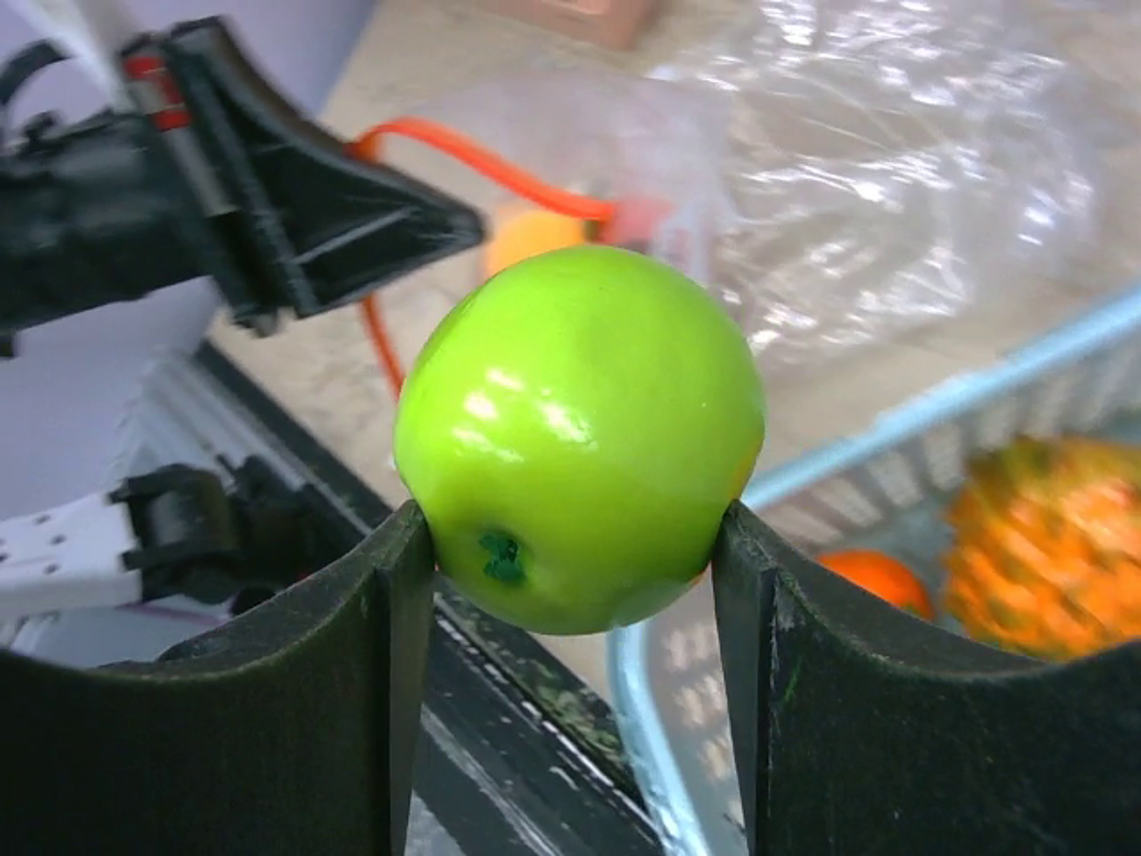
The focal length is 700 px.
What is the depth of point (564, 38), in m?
0.545
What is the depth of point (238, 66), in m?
0.227
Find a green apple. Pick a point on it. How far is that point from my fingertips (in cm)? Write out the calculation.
Where the fingertips would meet: at (576, 512), depth ≈ 15.0 cm
Green apple: at (582, 439), depth ≈ 11.4 cm
Ahead = object depth - fingertip depth = 11.4 - 15.0 = -3.6 cm
Right of the fingertips ≈ 0.1 cm
Down from the fingertips ≈ -1.5 cm
Distance = √(ahead² + right² + down²) = √((-3.6)² + 0.1² + (-1.5)²) = 3.9 cm
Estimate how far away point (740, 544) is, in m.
0.115
